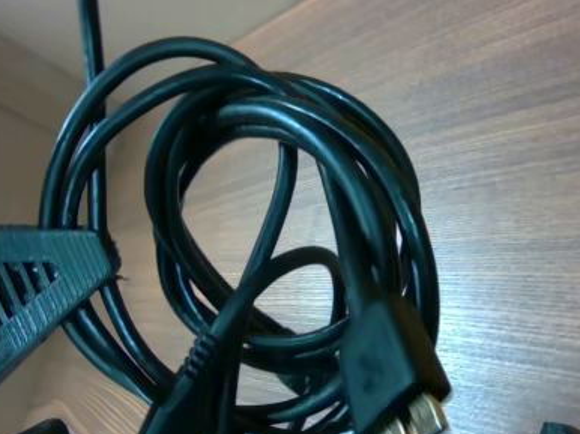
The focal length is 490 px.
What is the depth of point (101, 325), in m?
0.15
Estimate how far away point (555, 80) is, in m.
0.32
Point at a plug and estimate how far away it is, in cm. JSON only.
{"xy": [394, 374], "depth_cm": 8.4}
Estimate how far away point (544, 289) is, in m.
0.28
